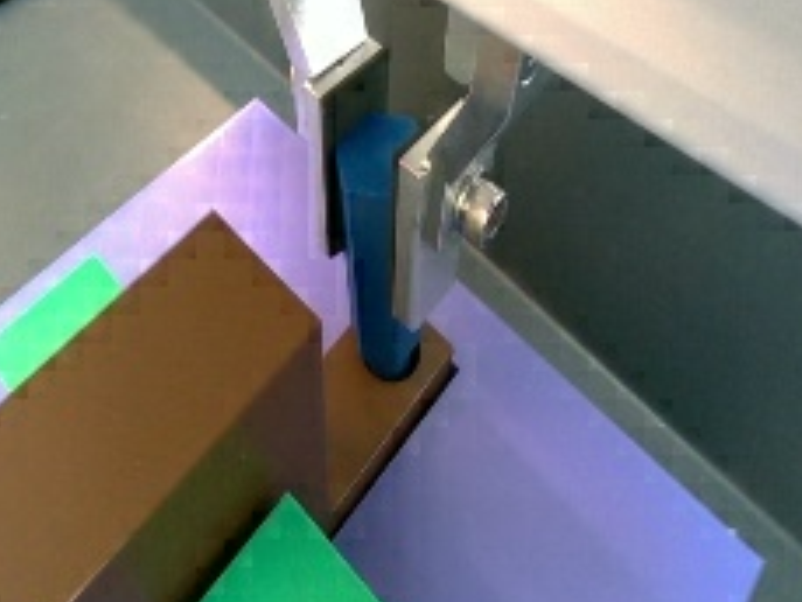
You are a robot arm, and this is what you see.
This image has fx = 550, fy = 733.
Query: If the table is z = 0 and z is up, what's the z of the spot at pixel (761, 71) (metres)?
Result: 0.177
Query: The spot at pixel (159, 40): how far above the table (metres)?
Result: 0.000
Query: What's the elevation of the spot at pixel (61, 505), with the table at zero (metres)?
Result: 0.133
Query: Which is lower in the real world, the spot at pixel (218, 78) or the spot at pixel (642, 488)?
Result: spot at pixel (218, 78)
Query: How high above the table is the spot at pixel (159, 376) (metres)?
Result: 0.132
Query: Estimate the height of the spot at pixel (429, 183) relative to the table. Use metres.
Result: 0.131
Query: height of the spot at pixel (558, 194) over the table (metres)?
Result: 0.039
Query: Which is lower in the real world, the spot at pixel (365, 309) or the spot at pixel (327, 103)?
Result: spot at pixel (365, 309)
